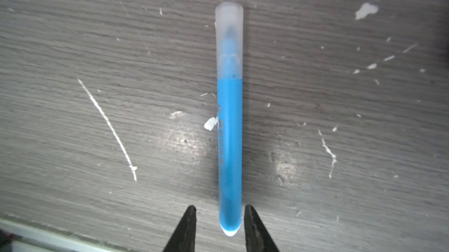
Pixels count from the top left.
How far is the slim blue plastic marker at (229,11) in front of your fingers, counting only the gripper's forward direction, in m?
0.042 m from the fingertips.

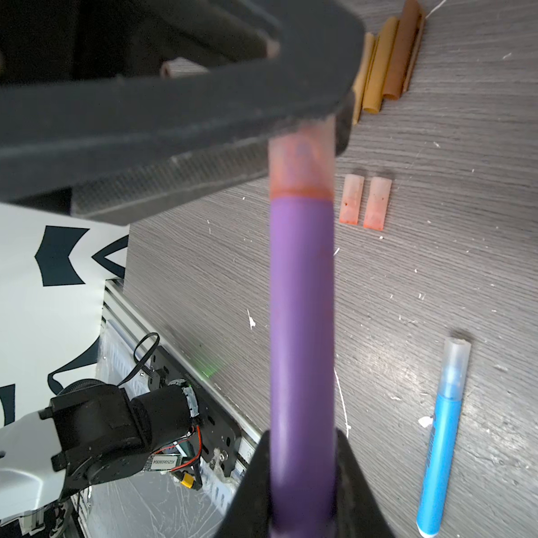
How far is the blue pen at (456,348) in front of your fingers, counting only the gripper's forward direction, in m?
0.094 m from the fingertips.

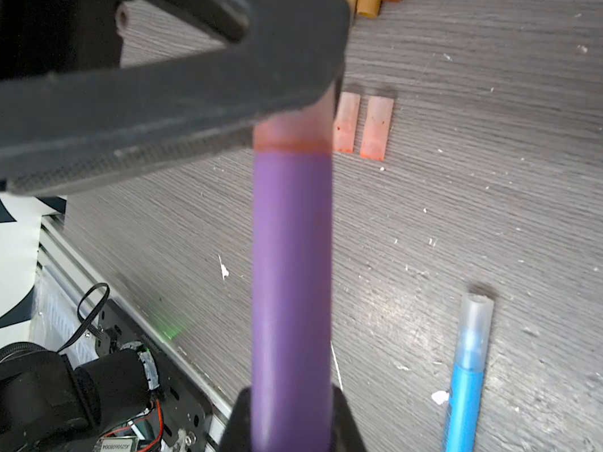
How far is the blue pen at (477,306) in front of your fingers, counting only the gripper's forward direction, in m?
0.095 m from the fingertips.

